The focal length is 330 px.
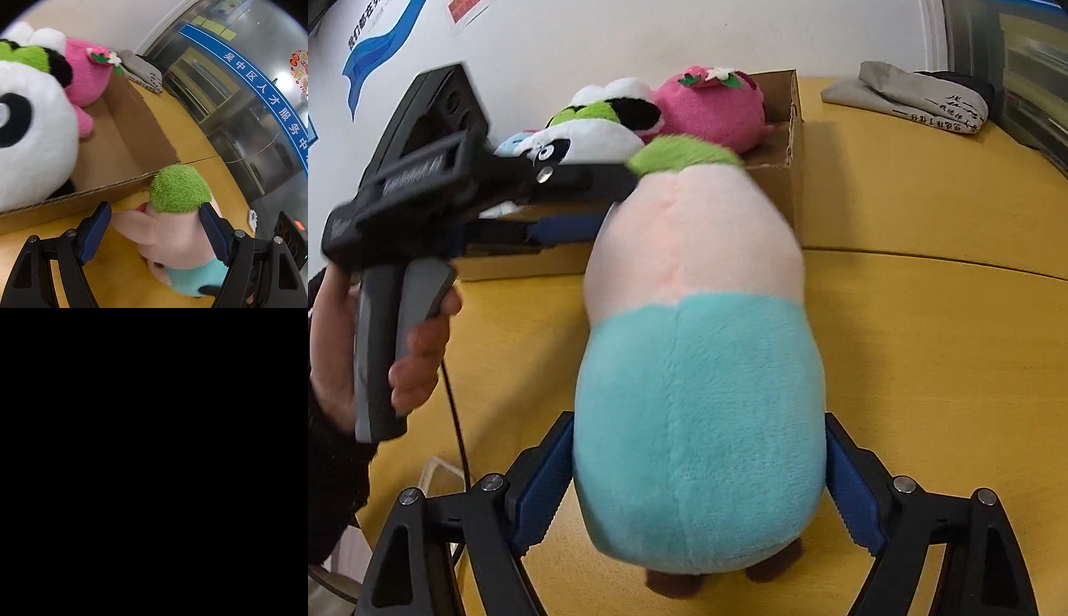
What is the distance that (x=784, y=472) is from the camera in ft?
0.257

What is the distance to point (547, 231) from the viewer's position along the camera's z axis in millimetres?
194

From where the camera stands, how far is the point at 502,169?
0.307 ft

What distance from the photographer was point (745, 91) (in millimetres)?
268

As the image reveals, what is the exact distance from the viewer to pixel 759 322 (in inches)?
3.85

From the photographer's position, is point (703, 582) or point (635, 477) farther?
point (703, 582)

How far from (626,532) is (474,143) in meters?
0.132

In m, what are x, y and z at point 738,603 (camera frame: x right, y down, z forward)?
(0.022, 0.131, 0.098)

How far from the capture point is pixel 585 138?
0.731 ft

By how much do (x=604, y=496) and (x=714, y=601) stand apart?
8.8 centimetres

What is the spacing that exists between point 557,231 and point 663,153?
99mm

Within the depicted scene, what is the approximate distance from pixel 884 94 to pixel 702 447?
0.622m

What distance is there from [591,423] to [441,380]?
283 mm

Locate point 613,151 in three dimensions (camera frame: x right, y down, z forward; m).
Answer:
(-0.058, -0.123, 0.227)

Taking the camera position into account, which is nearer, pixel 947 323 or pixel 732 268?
pixel 732 268

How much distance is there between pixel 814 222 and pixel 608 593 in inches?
11.66

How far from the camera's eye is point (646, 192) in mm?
123

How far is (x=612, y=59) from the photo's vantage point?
747 millimetres

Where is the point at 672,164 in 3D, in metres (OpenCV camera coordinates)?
(-0.007, -0.062, 0.130)

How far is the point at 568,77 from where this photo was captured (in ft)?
2.664

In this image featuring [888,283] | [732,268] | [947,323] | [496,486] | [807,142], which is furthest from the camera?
[807,142]

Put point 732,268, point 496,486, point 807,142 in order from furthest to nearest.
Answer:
point 807,142, point 732,268, point 496,486
